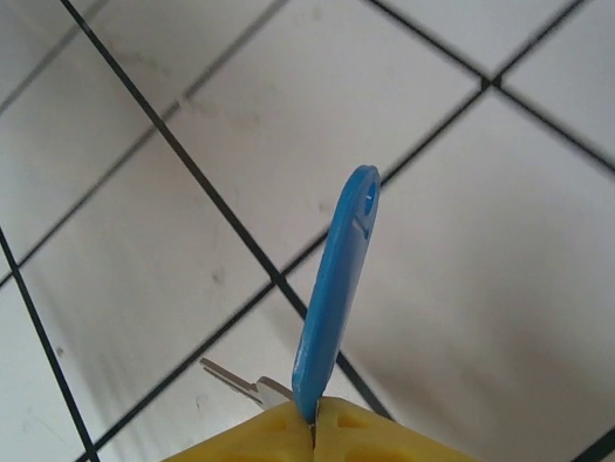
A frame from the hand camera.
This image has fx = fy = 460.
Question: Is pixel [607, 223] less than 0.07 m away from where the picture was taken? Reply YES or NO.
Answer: NO

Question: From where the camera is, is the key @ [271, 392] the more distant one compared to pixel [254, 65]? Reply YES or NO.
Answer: NO

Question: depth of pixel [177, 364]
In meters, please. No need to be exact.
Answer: Roughly 0.17 m.

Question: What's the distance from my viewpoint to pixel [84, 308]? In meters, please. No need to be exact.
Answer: I'd estimate 0.20 m.

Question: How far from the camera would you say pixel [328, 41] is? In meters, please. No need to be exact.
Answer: Around 0.19 m.

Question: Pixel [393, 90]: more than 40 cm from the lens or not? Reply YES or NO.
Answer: NO

